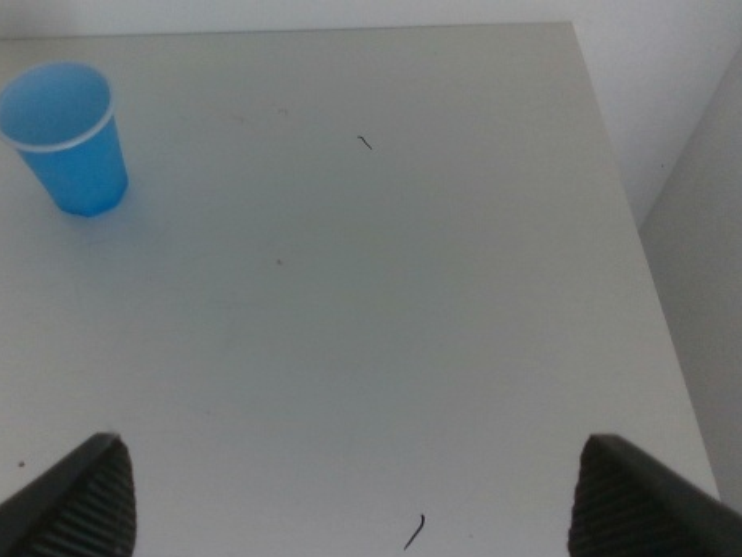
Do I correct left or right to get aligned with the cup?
left
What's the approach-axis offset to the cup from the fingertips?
~36.3 centimeters
